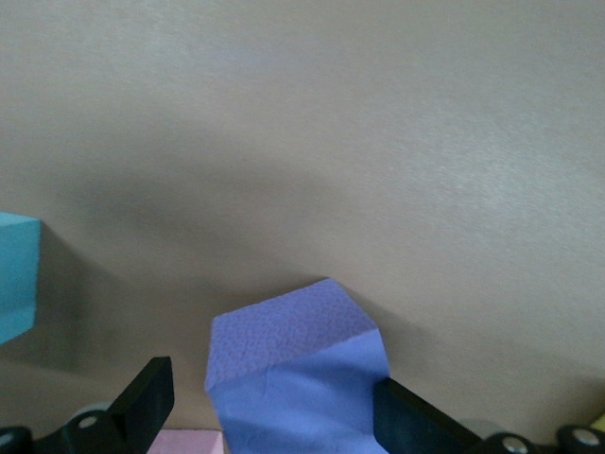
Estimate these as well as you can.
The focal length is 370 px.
the purple cube near (x=295, y=371) z-depth: 123 millimetres
deeper of pixel (x=210, y=80) and pixel (x=113, y=426): pixel (x=210, y=80)
pixel (x=166, y=154) distance to camera: 172 millimetres
pixel (x=428, y=210) range from camera: 168 millimetres
pixel (x=399, y=68) depth from viewpoint: 160 millimetres
